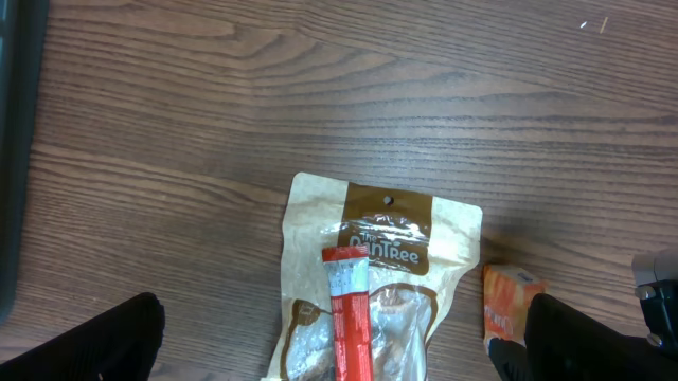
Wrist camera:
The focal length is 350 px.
<question>is the camera less than 12 cm away from the surface at <278, 144>
Reply YES or NO.</question>
<answer>NO.</answer>
<question>What's the depth of the surface at <644, 188> in this frame? (Unit: centimeters)</question>
<answer>Approx. 28.4 cm.</answer>
<question>Give me the range from the camera to the surface at <265, 257>. (Unit: centimeters)</question>
<answer>Approx. 28.1 cm.</answer>
<question>Need depth of the surface at <251, 218> from the camera. (Unit: centimeters)</question>
<answer>Approx. 27.9 cm.</answer>
